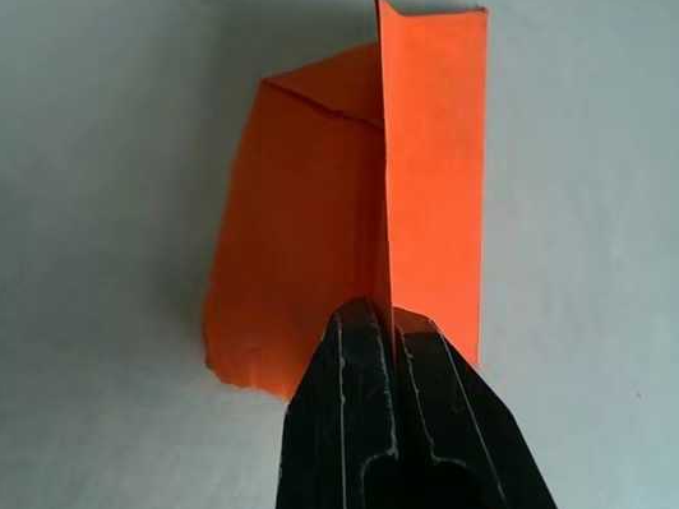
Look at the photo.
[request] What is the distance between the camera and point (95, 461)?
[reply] 9 centimeters.
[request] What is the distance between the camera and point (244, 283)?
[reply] 11 centimeters.
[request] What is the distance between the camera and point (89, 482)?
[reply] 9 centimeters.
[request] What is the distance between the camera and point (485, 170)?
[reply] 17 centimeters.
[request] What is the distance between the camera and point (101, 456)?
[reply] 10 centimeters.
